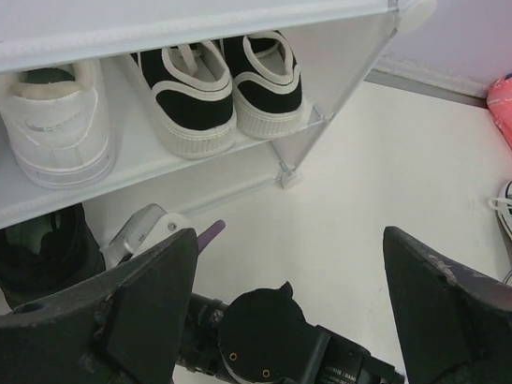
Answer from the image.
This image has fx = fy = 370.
Which is closer to the hand's fingertips, the low black shoe @ (187,81) or the white sneaker @ (51,107)? Reply in plain English.
=> The white sneaker is nearer.
if the hand moves 10 cm straight ahead, does it still fall short of the black sneaker @ (262,63)
(Y/N)
=> Y
Horizontal alignment with the black sneaker @ (262,63) requires moving which way, left or right? Reply in plain English.
=> Left for the black sneaker @ (262,63).
